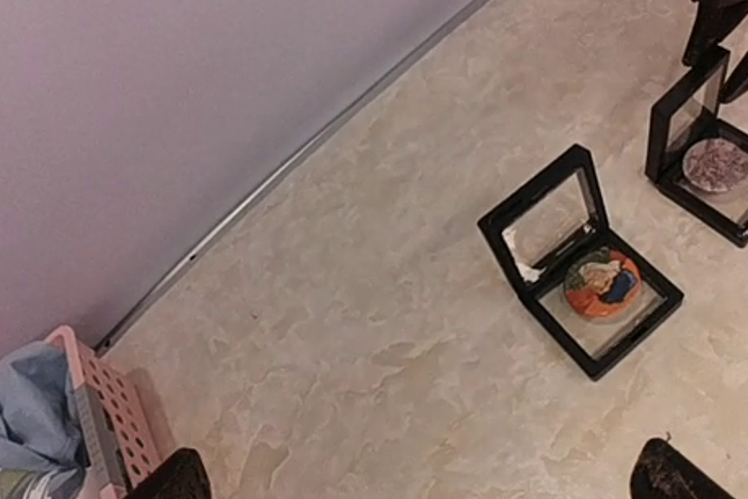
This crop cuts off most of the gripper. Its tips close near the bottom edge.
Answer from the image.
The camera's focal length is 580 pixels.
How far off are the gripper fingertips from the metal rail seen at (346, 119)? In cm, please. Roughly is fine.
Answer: around 43 cm
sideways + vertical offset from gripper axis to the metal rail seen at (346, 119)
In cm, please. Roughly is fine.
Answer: 6 cm left; 8 cm down
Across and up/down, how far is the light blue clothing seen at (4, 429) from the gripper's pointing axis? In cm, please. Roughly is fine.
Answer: 29 cm left; 20 cm down
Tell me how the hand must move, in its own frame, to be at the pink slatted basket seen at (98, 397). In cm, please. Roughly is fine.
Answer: 20 cm left; 17 cm down; 17 cm forward
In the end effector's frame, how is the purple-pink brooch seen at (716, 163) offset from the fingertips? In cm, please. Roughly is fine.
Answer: 19 cm right; 4 cm down; 23 cm forward
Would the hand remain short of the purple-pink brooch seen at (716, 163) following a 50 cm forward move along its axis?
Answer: no
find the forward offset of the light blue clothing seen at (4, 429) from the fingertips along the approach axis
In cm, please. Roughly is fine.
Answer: around 15 cm
